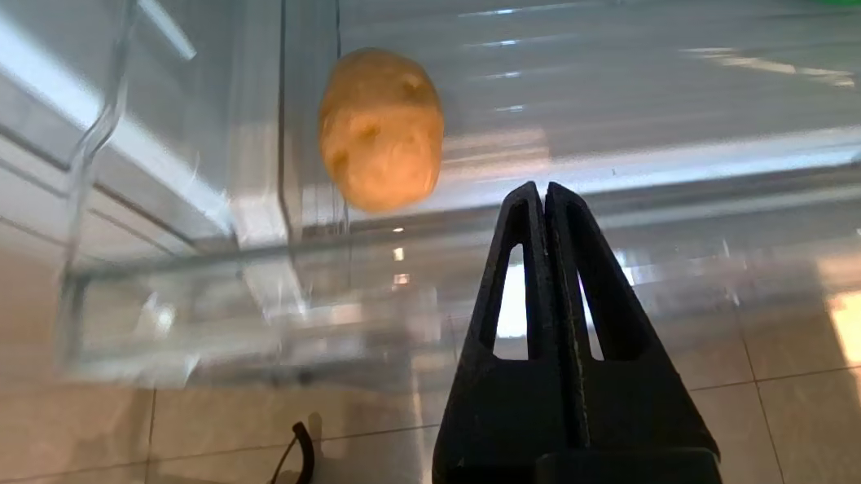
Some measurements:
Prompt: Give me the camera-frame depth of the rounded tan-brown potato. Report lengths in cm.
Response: 26 centimetres

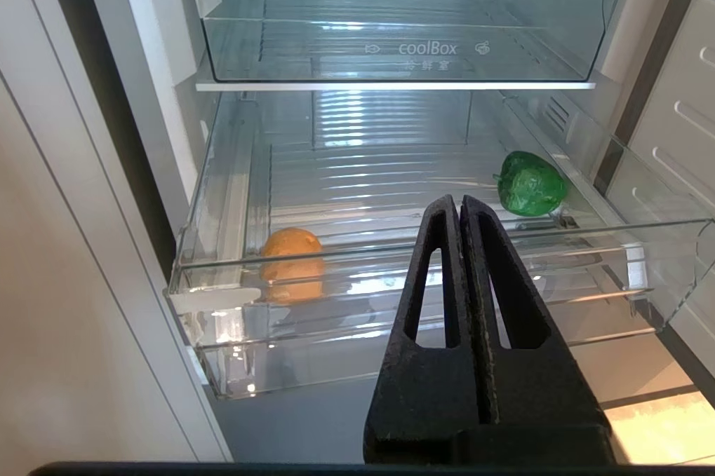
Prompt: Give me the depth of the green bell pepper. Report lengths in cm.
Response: 55 centimetres

